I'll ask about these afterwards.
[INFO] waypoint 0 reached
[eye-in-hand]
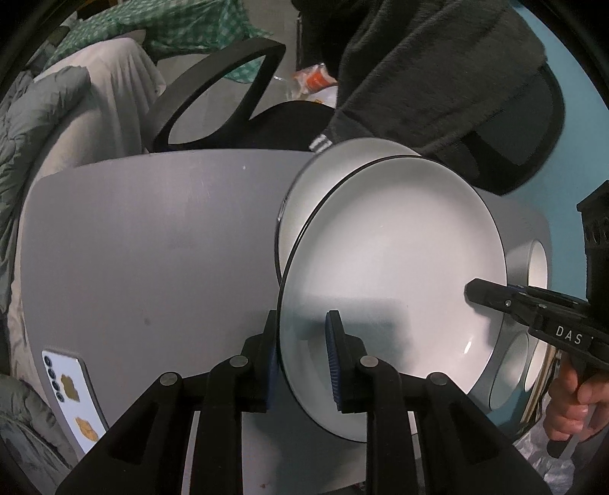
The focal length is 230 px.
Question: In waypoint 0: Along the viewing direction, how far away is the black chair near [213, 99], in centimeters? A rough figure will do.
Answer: 78 cm

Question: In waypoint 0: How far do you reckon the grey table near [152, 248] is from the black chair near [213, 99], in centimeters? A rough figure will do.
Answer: 96 cm

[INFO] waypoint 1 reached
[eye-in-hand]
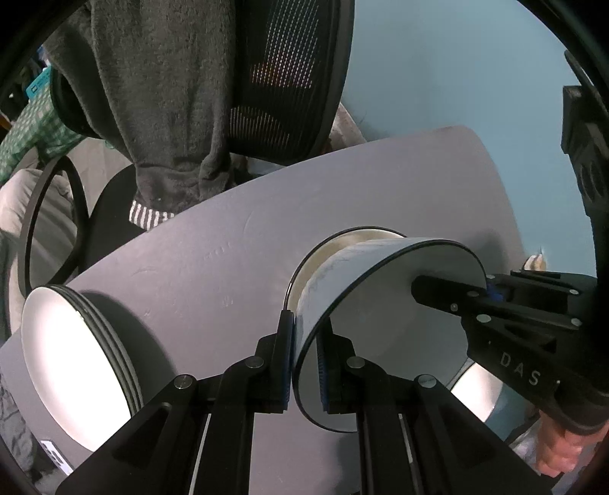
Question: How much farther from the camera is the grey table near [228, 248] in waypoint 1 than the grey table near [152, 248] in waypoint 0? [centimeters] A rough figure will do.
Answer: 3 cm

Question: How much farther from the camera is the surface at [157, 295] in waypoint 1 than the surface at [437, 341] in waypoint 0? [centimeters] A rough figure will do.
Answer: 3 cm

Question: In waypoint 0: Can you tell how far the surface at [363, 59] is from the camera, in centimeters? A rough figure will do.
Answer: 27 cm

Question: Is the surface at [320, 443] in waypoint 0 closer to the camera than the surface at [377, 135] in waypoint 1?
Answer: yep

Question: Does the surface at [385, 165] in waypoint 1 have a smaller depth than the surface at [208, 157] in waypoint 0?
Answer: nope

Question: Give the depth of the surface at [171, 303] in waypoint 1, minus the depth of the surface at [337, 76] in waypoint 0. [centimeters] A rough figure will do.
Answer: -17 cm

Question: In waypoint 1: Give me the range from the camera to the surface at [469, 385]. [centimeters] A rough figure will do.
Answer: 18 cm

